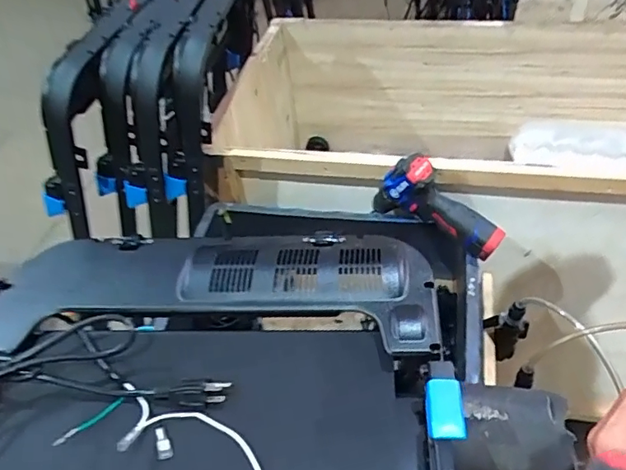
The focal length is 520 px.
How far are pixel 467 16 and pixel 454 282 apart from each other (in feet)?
2.590

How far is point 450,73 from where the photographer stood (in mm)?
1397

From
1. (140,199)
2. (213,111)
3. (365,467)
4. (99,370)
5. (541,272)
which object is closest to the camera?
(365,467)

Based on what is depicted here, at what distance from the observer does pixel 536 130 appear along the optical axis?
4.561ft

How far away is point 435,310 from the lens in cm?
53.1

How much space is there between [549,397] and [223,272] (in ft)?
1.181

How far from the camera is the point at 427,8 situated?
1.520 meters

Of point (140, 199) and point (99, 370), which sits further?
point (140, 199)

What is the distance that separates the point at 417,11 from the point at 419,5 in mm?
19

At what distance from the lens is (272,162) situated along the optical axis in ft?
2.988

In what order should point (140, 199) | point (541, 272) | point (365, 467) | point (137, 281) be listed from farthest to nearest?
1. point (541, 272)
2. point (140, 199)
3. point (137, 281)
4. point (365, 467)

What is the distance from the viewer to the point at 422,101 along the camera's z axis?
147.4cm

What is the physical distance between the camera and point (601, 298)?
0.968 m

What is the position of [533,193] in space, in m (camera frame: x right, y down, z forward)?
(0.366, -0.069, 0.844)

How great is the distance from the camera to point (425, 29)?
137.4cm

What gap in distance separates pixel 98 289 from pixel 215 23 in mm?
462

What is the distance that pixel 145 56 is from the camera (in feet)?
2.528

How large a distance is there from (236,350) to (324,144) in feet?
3.760

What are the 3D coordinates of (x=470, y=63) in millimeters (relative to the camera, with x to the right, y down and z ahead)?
(423, -458, 1374)

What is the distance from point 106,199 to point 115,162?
6.9 centimetres

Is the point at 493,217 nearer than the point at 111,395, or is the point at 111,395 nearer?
the point at 111,395

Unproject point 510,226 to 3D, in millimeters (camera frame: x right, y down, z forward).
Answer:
(358, -16, 927)

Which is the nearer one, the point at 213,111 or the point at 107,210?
the point at 107,210
